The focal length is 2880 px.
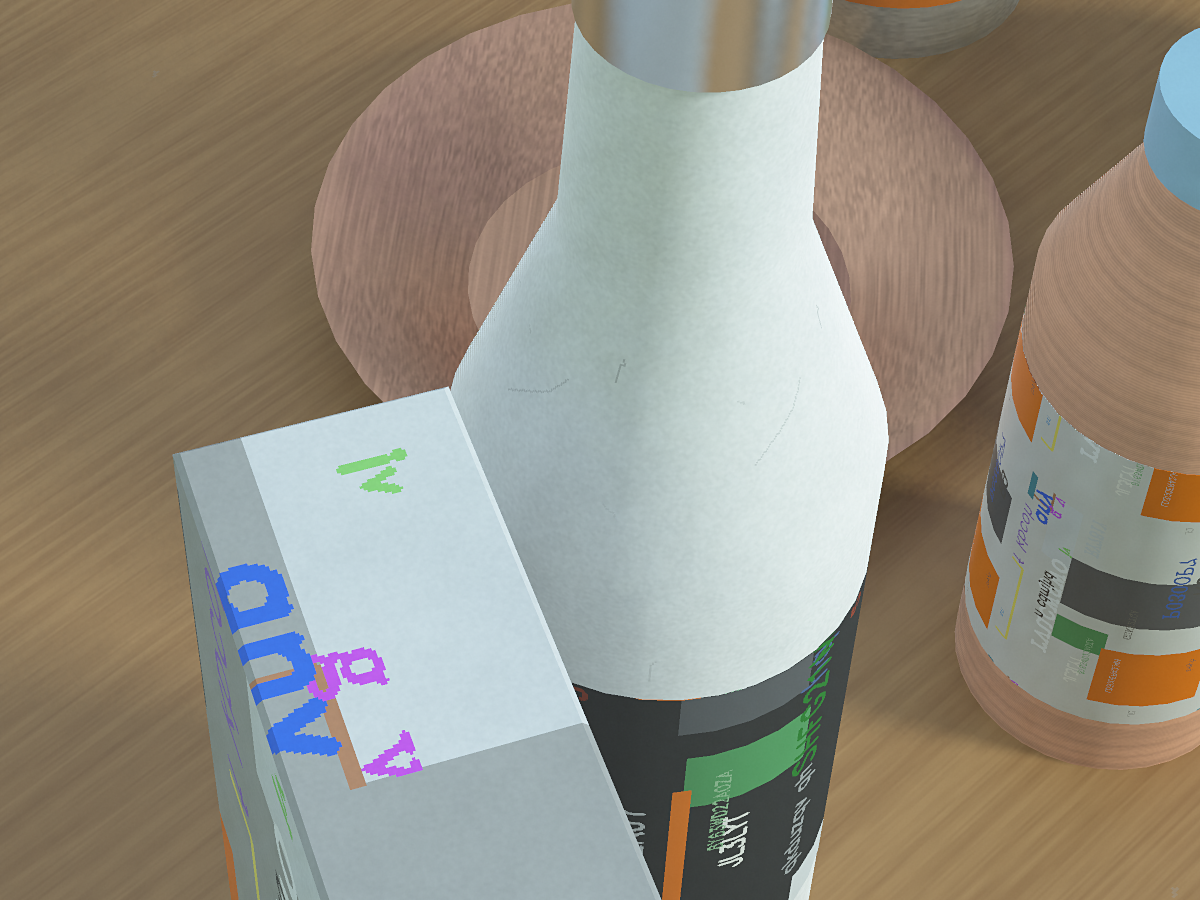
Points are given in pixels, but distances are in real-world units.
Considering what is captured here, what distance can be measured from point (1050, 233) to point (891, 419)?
0.093 m

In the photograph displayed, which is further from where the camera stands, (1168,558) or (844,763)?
(844,763)

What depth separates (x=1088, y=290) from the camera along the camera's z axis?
44.7cm

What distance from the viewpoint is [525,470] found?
1.215 ft

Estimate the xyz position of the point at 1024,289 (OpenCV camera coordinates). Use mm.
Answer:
(88, -33, 595)

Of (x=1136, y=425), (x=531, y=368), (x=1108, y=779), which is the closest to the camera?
(x=531, y=368)

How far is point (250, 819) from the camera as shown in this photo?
14.37 inches

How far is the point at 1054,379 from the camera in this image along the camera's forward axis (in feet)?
1.504

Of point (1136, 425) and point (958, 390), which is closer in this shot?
point (1136, 425)

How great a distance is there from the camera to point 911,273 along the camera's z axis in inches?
22.91

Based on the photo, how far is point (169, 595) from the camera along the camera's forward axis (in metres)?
0.539

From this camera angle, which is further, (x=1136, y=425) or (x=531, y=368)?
(x=1136, y=425)

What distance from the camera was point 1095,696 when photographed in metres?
0.504

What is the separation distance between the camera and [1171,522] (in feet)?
1.523

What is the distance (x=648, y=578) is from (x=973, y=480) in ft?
0.669

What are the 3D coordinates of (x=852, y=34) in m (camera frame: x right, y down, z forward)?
(0.055, -0.091, 0.633)

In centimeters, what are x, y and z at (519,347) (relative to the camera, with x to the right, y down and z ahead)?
(-1.0, -1.3, 36.7)

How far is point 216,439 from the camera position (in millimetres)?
563

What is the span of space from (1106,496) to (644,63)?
0.171m

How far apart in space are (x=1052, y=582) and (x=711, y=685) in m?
0.118

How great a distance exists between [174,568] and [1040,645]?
163 millimetres

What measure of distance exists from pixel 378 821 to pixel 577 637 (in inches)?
2.88

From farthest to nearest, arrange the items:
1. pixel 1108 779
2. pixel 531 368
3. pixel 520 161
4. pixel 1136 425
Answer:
pixel 520 161
pixel 1108 779
pixel 1136 425
pixel 531 368
